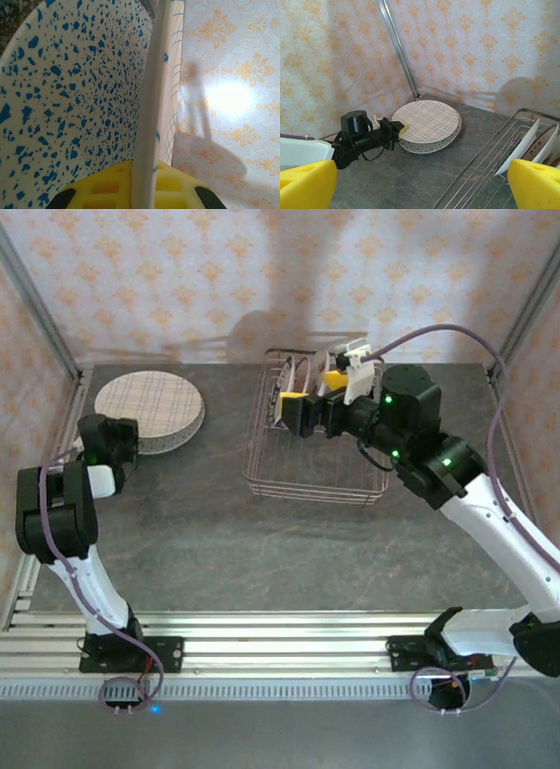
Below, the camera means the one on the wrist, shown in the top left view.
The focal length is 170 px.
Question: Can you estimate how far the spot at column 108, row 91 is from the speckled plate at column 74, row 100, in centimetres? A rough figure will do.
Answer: Approximately 4 centimetres

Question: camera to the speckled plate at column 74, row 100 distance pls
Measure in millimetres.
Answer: Approximately 118 millimetres

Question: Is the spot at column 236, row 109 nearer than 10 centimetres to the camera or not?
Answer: No

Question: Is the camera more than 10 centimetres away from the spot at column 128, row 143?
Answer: Yes

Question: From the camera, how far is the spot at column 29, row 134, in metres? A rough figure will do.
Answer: Approximately 0.09 metres

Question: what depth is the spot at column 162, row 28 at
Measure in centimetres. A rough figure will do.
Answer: Approximately 8 centimetres

